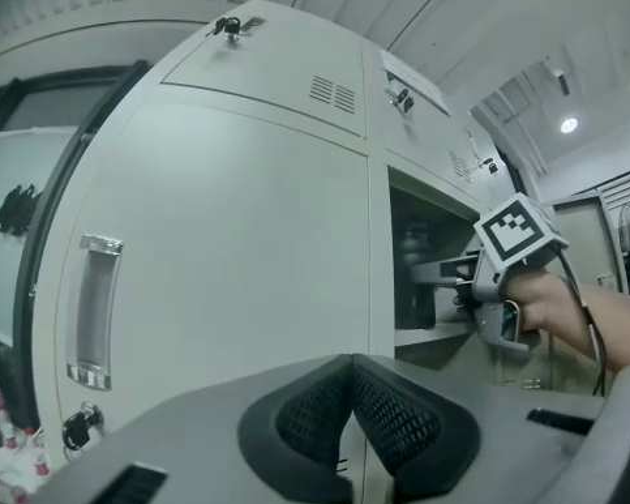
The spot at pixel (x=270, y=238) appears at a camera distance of 16.4 cm.
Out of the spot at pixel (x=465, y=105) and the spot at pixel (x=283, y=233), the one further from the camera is the spot at pixel (x=465, y=105).
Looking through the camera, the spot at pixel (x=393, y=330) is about 17.7 cm away.
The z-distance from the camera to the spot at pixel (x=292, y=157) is 19.1 cm.
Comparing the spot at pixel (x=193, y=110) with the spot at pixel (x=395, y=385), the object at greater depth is the spot at pixel (x=193, y=110).
